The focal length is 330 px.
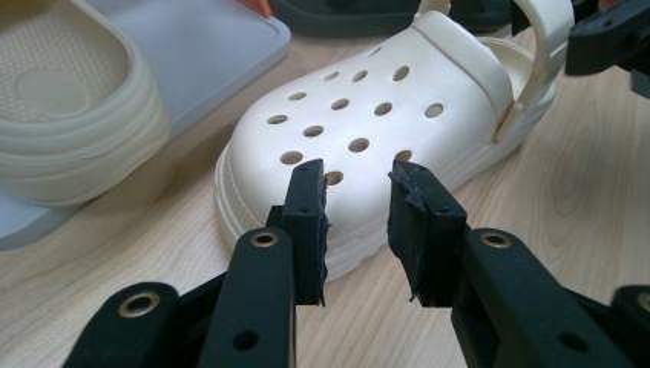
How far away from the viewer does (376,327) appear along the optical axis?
6.87 inches

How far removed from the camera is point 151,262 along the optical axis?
6.62 inches

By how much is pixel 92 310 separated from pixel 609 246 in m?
0.324

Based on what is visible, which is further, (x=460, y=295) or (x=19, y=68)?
(x=19, y=68)

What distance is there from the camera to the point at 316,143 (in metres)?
0.141

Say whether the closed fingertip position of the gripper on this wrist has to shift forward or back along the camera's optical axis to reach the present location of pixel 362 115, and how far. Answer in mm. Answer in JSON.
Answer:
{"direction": "forward", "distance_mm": 44}

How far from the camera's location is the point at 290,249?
70mm

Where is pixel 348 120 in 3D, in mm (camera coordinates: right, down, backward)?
(11, -29, -153)

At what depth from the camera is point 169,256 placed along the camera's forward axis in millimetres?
172

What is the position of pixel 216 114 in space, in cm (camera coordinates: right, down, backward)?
(-7.4, -4.8, -22.8)

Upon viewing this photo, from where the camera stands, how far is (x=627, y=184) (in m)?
0.278

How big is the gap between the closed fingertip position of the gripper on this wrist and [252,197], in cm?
3.9

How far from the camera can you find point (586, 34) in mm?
131

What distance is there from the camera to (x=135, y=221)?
177mm

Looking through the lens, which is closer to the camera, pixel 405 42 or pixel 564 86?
pixel 405 42

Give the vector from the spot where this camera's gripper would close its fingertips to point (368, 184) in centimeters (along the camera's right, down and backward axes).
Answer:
(0.8, -0.2, -2.3)

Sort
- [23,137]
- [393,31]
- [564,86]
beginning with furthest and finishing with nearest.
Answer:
1. [564,86]
2. [393,31]
3. [23,137]

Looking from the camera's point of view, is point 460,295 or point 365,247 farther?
point 365,247

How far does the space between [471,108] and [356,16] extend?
6.70 inches

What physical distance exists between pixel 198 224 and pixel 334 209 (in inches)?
3.69

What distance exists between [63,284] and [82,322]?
0.021 meters

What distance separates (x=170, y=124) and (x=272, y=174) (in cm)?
9.6

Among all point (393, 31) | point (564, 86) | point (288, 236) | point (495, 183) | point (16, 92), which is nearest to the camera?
point (288, 236)

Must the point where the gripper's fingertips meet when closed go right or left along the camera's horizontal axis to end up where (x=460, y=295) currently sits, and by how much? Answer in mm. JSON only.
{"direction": "right", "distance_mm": 21}

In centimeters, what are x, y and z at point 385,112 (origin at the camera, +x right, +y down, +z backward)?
(3.0, -3.5, -16.5)

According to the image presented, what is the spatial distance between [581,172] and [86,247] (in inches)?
13.89

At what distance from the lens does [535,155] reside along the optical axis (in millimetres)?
273
